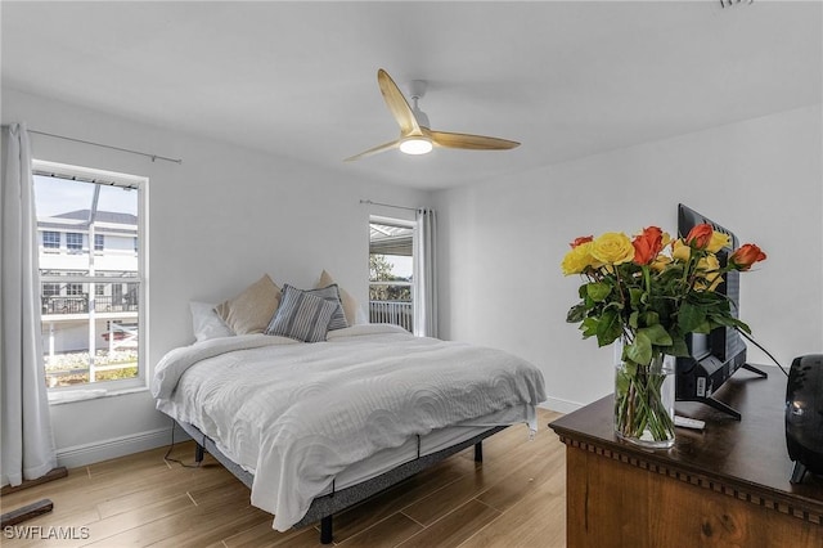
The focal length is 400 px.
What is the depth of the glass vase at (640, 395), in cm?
95.7
